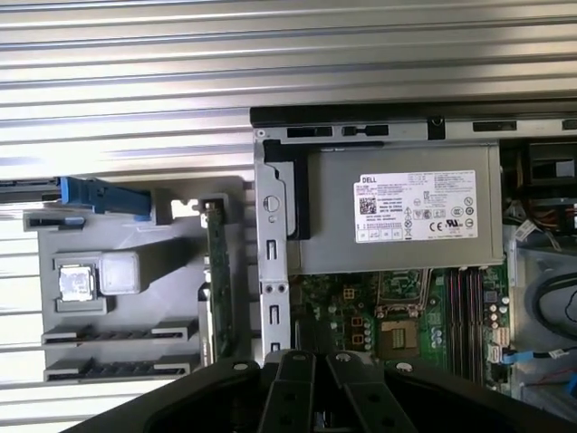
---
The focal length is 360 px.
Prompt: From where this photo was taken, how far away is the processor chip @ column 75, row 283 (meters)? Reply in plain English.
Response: The scene depth at the processor chip @ column 75, row 283 is 0.357 m.

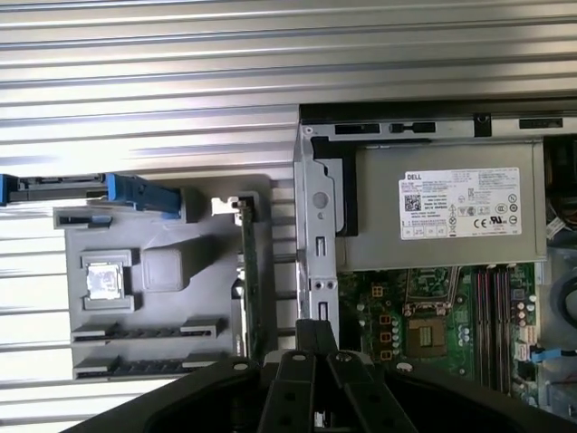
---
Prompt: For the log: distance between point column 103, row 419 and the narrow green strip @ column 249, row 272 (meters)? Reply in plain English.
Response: Measured in 3D, the distance from point column 103, row 419 to the narrow green strip @ column 249, row 272 is 0.234 m.

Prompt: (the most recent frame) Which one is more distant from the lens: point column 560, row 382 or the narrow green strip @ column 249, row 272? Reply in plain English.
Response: Ranking point column 560, row 382 and the narrow green strip @ column 249, row 272 by depth, the farther comes out as point column 560, row 382.

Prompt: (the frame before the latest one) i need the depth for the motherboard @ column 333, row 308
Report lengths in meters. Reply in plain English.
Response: The estimated depth of the motherboard @ column 333, row 308 from the camera is 0.360 m.

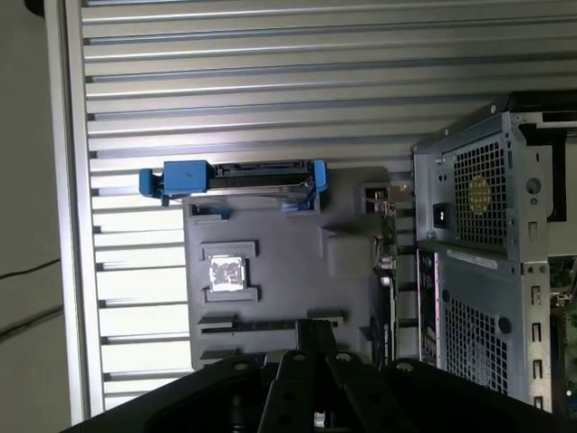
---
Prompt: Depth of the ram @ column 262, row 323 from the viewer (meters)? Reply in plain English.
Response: The estimated depth of the ram @ column 262, row 323 from the camera is 0.367 m.

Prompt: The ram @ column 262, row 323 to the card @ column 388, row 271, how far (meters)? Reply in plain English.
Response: The distance from the ram @ column 262, row 323 to the card @ column 388, row 271 is 0.142 m.

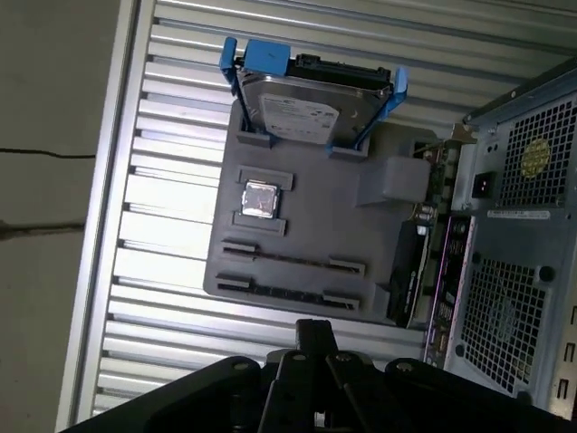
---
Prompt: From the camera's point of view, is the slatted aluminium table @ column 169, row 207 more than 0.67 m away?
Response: No.

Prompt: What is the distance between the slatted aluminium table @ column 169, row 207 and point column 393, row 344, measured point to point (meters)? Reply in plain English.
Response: Point column 393, row 344 lies at a distance from the slatted aluminium table @ column 169, row 207 of about 0.278 m.

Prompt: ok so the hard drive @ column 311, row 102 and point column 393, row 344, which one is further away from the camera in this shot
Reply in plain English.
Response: Between the hard drive @ column 311, row 102 and point column 393, row 344, the greater distance from the camera belongs to point column 393, row 344.

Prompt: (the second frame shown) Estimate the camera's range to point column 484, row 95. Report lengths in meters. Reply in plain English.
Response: From the lens, point column 484, row 95 is about 0.380 m away.

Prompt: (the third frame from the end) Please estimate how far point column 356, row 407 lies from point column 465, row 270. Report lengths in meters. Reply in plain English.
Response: The 3D distance between point column 356, row 407 and point column 465, row 270 comes to 0.330 m.

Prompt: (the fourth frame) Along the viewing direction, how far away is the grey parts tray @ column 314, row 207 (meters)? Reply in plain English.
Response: The grey parts tray @ column 314, row 207 lies at roughly 0.369 m from the camera.

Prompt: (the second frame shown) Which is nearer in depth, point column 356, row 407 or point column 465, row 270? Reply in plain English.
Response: In the depth comparison of point column 356, row 407 and point column 465, row 270, the closer one is point column 356, row 407.

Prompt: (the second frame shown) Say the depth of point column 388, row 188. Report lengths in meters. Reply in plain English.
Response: Relative to the camera, point column 388, row 188 sits at a depth of 0.223 m.

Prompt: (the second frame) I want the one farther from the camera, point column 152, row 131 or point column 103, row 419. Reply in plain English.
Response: Between point column 152, row 131 and point column 103, row 419, the more distant from the lens is point column 152, row 131.

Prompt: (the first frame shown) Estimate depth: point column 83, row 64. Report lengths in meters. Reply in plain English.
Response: From the lens, point column 83, row 64 is about 0.377 m away.

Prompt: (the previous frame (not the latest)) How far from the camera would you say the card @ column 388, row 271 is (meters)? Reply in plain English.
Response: Along the camera's viewing axis, the card @ column 388, row 271 is 0.308 m out.

